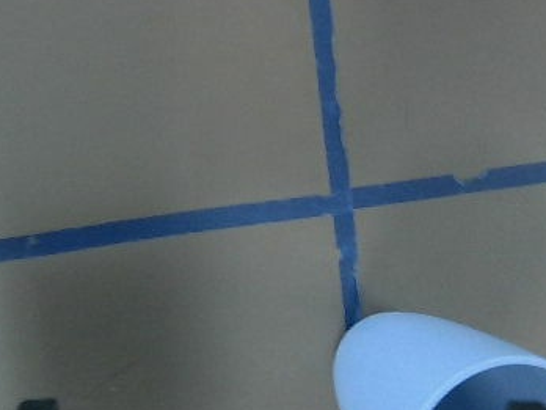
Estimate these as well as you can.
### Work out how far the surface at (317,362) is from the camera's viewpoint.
34.7 centimetres

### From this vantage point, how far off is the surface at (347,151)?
33.4 centimetres

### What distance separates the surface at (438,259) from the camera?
35.1 centimetres

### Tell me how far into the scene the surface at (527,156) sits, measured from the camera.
35.2 centimetres

